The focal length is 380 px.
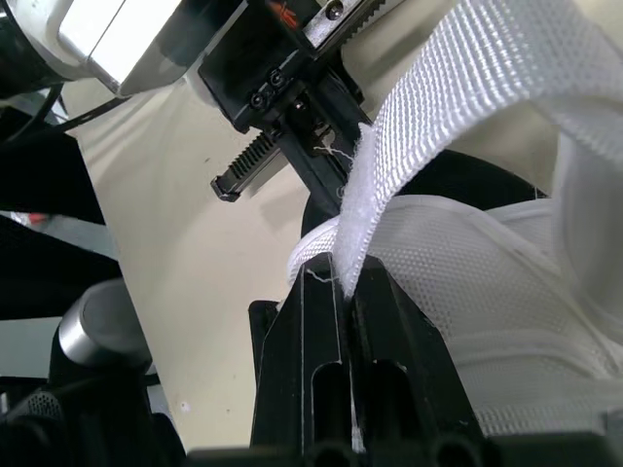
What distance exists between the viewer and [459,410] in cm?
5.9

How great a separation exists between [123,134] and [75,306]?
0.567 ft

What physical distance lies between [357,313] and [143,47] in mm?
78

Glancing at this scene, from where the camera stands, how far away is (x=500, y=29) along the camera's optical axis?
2.56 inches

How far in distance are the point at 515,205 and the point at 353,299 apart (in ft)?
0.24

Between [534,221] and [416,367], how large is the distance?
2.91 inches

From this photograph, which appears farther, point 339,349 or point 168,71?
point 168,71

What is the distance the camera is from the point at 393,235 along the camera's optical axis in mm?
108

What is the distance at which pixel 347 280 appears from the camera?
7.6 centimetres

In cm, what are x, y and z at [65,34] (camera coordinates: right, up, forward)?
(-5.9, 4.8, 9.0)

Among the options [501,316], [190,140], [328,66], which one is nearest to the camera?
[501,316]

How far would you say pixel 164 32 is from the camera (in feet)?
0.29

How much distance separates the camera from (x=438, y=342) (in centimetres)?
6.7

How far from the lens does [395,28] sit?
0.21 metres

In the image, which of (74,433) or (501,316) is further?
(74,433)

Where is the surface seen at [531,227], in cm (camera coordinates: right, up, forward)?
(6.3, 0.3, 11.0)

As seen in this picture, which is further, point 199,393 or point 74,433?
point 74,433

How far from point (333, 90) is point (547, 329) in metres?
0.10

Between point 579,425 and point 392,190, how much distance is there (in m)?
0.07

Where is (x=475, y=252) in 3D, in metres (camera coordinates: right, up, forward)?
(0.045, -0.005, 0.105)

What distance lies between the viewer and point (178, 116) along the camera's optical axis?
0.28 metres

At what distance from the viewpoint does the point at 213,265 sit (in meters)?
0.22

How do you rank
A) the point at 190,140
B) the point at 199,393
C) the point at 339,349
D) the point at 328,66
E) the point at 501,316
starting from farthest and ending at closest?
the point at 190,140 > the point at 199,393 > the point at 328,66 > the point at 501,316 > the point at 339,349
